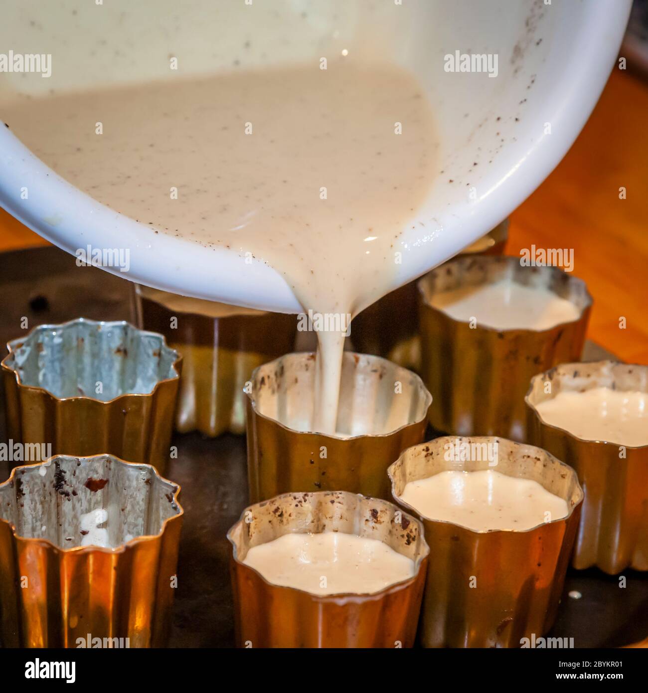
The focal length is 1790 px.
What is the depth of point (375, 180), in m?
0.528
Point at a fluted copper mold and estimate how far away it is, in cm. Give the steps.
Pixel: (493, 553)
Edge pixels: (491, 646), (493, 438)
Size in pixels = sqrt((493 - 491)**2 + (646 - 438)**2) = 208 px
Actual size ~ 5.8 cm
Depth = focal length * actual size / size in pixels = 1790 * 5.8 / 208 = 49.9 cm
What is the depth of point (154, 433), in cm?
55.2
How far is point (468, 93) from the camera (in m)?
0.540
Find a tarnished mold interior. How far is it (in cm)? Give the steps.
Pixel: (330, 520)
Edge pixels: (241, 518), (421, 527)
Size in pixels = sqrt((421 - 241)**2 + (527 - 518)**2) = 180 px
Actual size ~ 5.1 cm
Depth = focal length * actual size / size in pixels = 1790 * 5.1 / 180 = 50.7 cm
